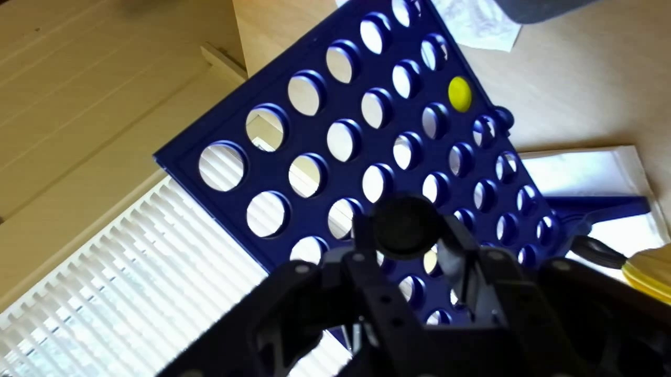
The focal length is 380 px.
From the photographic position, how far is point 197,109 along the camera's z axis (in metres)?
0.753

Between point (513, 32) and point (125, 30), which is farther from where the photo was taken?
point (125, 30)

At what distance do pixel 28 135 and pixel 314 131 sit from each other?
73.2 cm

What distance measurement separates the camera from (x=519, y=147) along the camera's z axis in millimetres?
381

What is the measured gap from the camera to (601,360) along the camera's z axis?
10.9cm

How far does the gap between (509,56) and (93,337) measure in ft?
2.248

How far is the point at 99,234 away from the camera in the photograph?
25.43 inches

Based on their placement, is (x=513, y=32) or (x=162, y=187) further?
(x=162, y=187)

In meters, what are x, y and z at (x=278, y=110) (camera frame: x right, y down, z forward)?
(-0.033, -0.045, 0.214)

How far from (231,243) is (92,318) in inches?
9.45

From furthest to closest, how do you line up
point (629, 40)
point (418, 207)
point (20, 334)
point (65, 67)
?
point (65, 67)
point (20, 334)
point (629, 40)
point (418, 207)

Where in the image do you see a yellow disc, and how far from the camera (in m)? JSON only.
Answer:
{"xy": [460, 94], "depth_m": 0.282}

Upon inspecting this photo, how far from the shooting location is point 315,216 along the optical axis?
0.716 ft

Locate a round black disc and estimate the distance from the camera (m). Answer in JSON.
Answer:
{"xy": [406, 225], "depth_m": 0.161}

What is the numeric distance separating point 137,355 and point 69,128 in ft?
1.415

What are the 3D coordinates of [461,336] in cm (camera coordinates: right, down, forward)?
(3.0, 3.5, 9.4)

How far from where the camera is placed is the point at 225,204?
0.194 metres

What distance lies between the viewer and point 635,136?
0.964ft

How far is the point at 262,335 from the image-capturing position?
0.307ft
